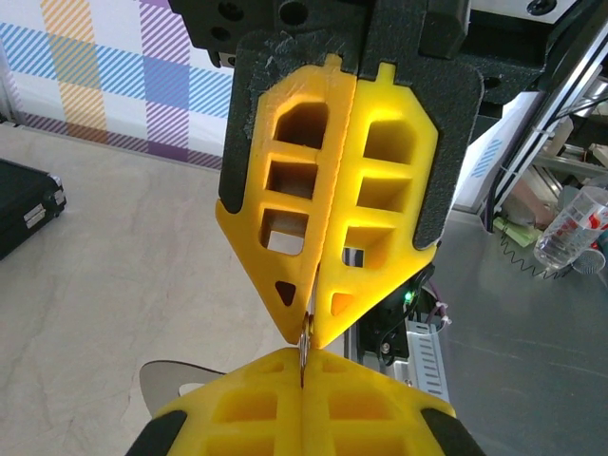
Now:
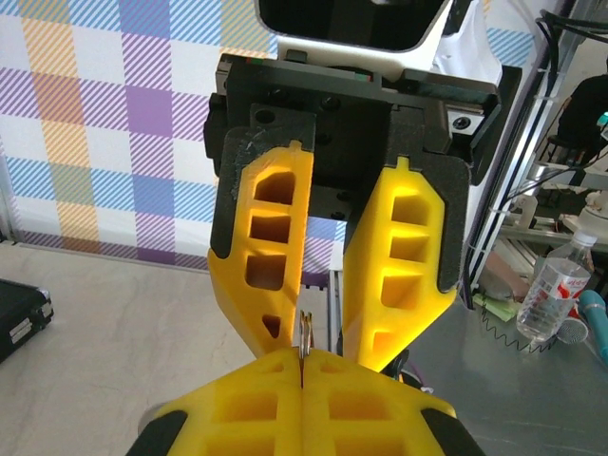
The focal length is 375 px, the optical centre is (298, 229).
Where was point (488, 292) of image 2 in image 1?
[511, 216]
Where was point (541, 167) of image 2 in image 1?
[604, 84]
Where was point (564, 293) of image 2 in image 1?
[595, 223]
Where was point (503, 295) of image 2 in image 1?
[525, 221]
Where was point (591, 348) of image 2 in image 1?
[603, 279]
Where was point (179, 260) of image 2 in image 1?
[192, 158]
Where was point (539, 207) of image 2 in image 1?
[571, 134]
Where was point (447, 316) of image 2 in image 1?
[465, 236]
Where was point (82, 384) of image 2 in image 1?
[101, 273]
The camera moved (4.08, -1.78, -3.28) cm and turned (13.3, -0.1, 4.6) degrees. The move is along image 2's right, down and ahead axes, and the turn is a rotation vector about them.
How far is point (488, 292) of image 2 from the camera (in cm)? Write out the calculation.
In image 1: (511, 216)
Lens distortion: small
Without the rotation = (511, 216) rotated by (-13.3, 0.1, -4.6) degrees = (517, 286)
Parallax in x = 517 - 488 = 29 px
Pixels from centre = 517 - 298 = 219 px
Depth = (focal length * move right - pixels from centre * move ahead) / parallax = (375 * 4.08 - 219 * (-3.28)) / 29 = (1530 - (-718.32)) / 29 = 2248.32 / 29 = 77.5 cm
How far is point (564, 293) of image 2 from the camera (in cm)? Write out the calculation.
In image 1: (595, 223)
Lens distortion: small
Without the rotation = (595, 223) rotated by (-13.3, 0.1, -4.6) degrees = (603, 287)
Parallax in x = 603 - 564 = 39 px
Pixels from centre = 603 - 298 = 305 px
Depth = (focal length * move right - pixels from centre * move ahead) / parallax = (375 * 4.08 - 305 * (-3.28)) / 39 = (1530 - (-1000.4)) / 39 = 2530.4 / 39 = 64.9 cm
